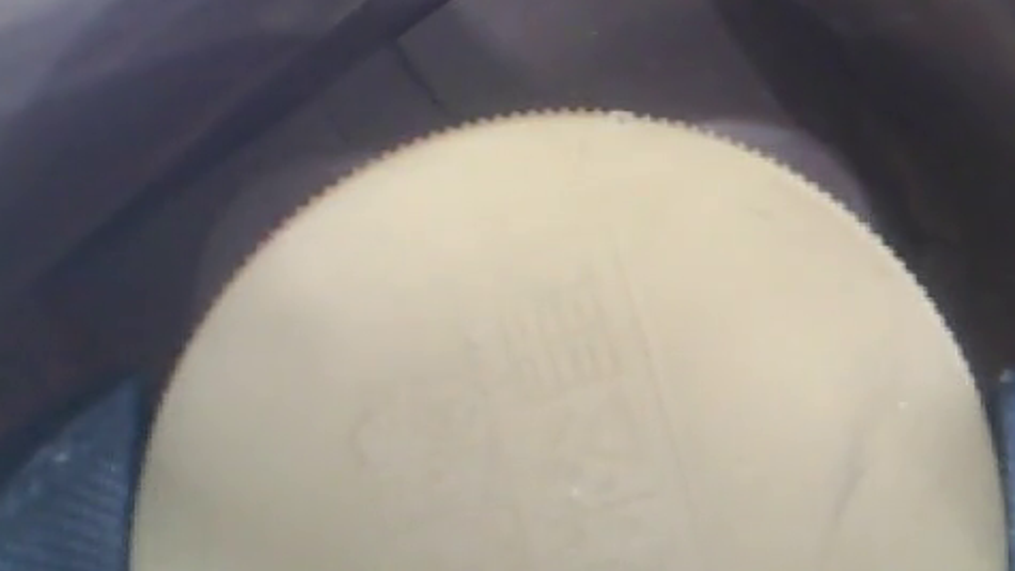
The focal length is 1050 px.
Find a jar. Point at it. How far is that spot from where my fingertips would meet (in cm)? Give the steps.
Where the fingertips would meet: at (576, 446), depth: about 12.0 cm
Jar: at (565, 428), depth: about 9.0 cm
Forward = object depth - fingertip depth = 9.0 - 12.0 = -3.0 cm
Right of the fingertips: about -0.1 cm
Down from the fingertips: about -0.9 cm
Distance = sqrt(forward^2 + right^2 + down^2) = sqrt((-3.0)^2 + (-0.1)^2 + (-0.9)^2) = 3.1 cm
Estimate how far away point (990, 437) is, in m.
0.097
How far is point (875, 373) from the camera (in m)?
0.093
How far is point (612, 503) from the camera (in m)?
0.089
